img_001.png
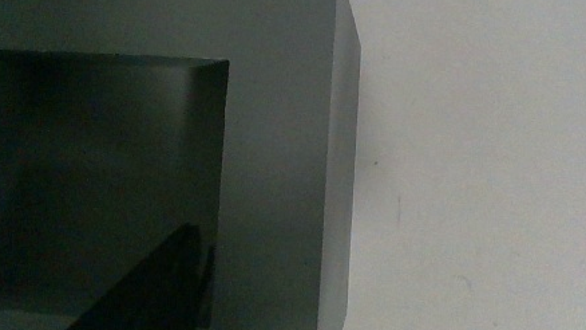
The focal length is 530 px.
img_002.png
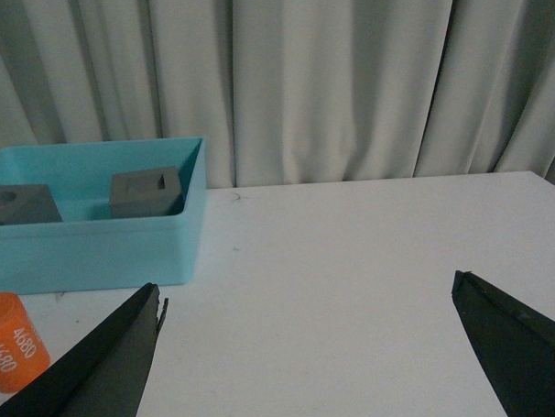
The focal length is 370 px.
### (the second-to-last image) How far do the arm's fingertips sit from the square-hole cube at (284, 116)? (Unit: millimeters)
28 mm.

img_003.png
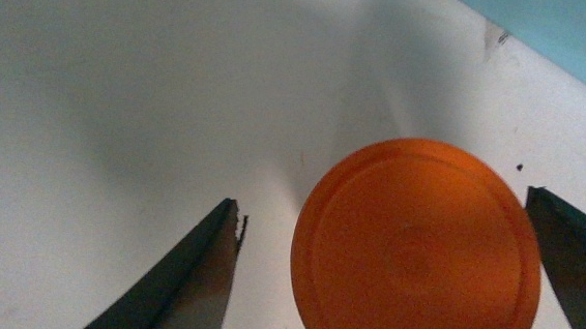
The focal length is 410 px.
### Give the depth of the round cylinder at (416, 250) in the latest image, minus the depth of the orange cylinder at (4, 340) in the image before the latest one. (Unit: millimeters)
-218 mm.

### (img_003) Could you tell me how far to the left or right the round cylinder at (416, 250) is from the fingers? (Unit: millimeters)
8 mm to the right.

